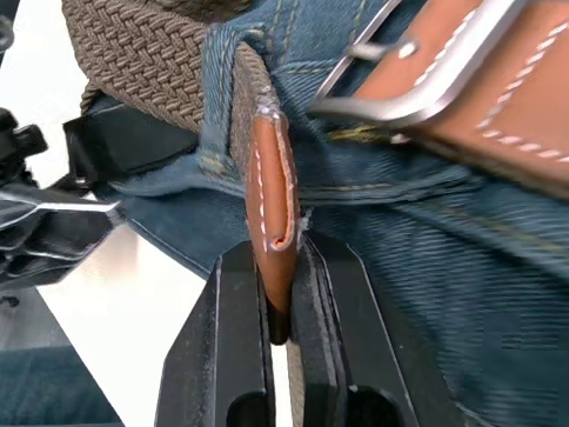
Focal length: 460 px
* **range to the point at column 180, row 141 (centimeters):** 16.0
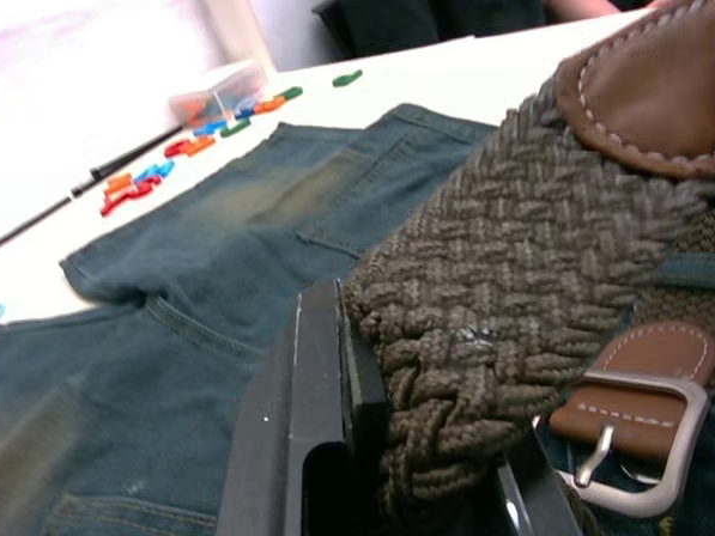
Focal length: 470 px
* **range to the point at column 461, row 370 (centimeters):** 5.9
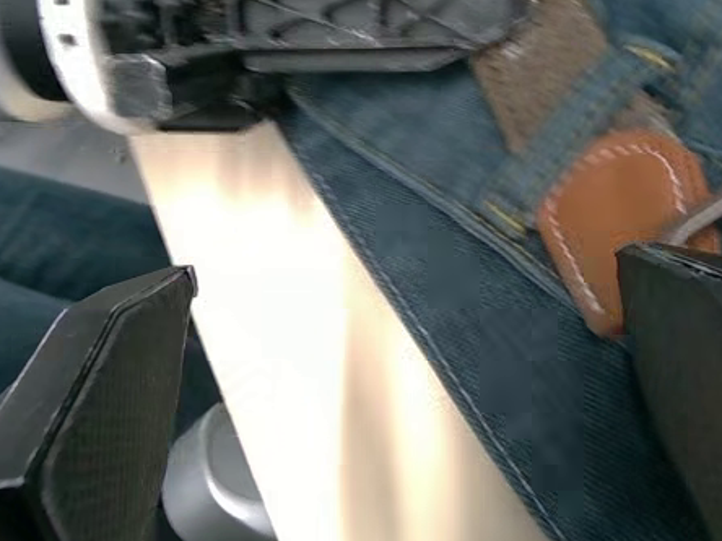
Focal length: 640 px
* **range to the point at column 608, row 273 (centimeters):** 10.8
